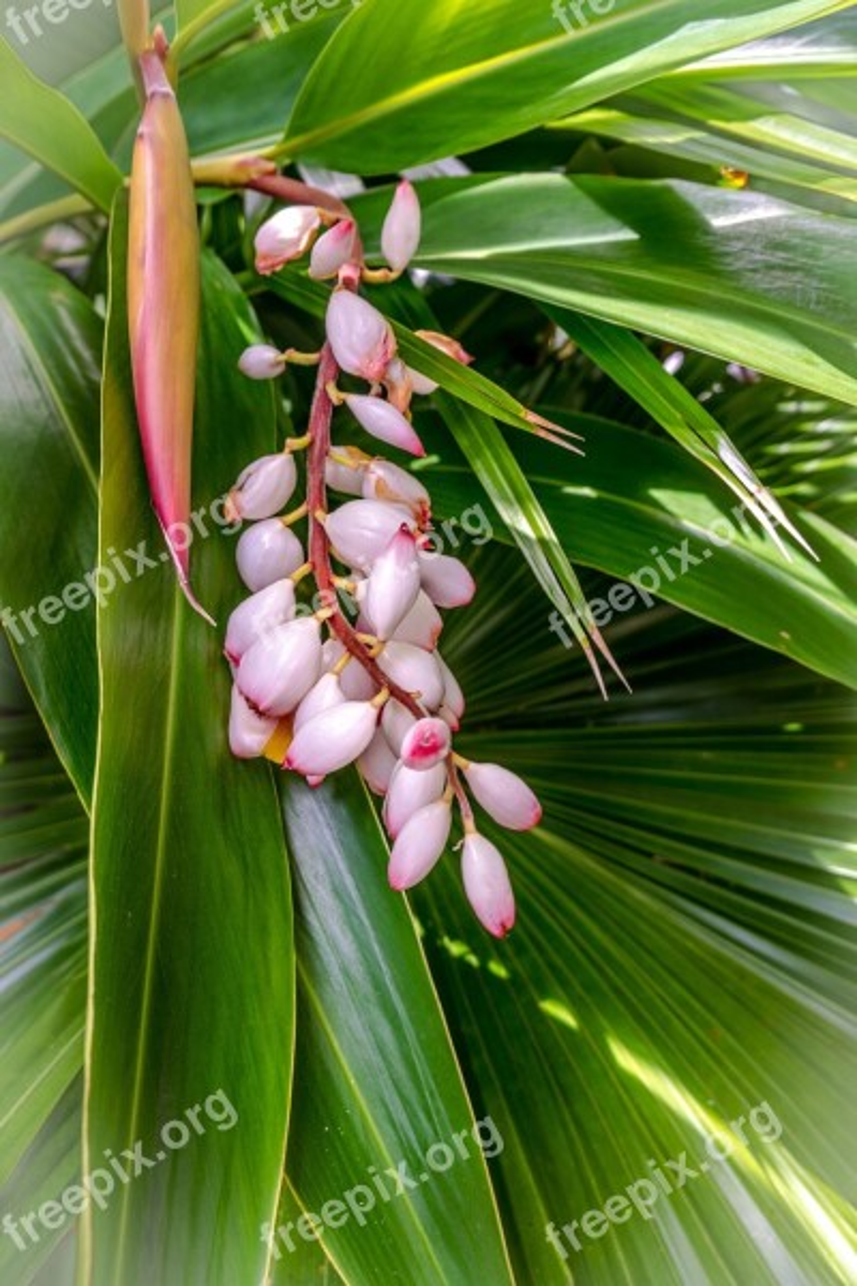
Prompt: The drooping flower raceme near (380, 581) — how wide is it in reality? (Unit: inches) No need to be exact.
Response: Approx. 3in.

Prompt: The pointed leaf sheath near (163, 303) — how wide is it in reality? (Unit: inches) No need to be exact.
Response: Approx. 1in.

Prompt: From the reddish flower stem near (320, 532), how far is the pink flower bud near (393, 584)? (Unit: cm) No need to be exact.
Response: Approx. 4cm.

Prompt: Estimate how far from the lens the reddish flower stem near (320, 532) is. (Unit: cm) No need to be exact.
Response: Approx. 56cm.

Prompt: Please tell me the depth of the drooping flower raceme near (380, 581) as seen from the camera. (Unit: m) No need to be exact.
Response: Approx. 0.53m.

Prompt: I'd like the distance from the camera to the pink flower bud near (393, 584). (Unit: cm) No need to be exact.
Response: Approx. 53cm.

